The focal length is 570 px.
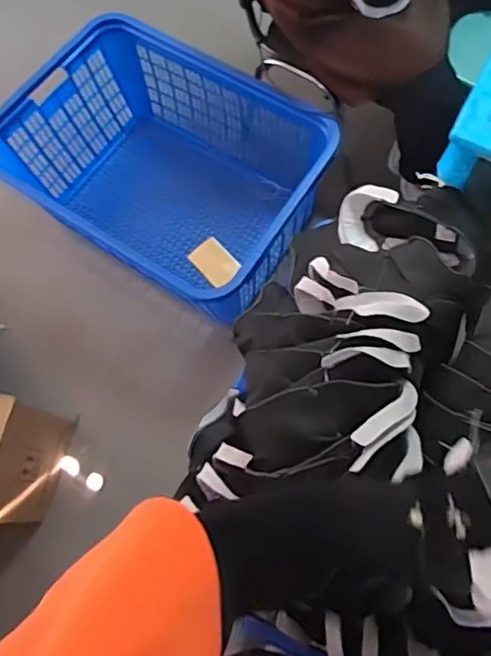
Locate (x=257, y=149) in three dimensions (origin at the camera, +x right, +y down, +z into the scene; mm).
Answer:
(41, -579, 1765)

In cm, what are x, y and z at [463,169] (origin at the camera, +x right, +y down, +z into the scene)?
(42.3, -30.9, 104.1)

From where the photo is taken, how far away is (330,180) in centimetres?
175.3

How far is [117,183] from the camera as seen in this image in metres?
1.87

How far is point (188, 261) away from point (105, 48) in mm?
683

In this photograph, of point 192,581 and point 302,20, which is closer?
point 192,581

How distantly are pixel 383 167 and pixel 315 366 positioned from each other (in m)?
1.12

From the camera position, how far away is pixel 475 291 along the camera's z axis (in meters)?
1.01

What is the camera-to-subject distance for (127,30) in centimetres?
159.8

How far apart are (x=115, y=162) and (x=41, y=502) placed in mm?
1002

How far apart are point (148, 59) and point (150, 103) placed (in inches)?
7.77

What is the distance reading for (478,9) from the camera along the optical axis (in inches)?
53.62

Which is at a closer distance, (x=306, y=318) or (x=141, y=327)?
(x=306, y=318)

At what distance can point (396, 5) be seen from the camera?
1.23 meters

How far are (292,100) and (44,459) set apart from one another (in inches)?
43.90

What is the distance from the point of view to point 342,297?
3.368 feet

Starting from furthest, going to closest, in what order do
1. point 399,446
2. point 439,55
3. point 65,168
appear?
point 65,168 > point 439,55 > point 399,446

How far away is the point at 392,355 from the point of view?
2.828 ft

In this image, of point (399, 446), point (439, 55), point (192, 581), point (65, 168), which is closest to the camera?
point (192, 581)

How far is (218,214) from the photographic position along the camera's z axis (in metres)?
1.79

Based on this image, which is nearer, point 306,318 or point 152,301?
point 306,318

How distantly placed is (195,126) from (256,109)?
27.9 centimetres

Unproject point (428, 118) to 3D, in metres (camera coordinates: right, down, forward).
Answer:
(0.480, -0.549, 1.389)
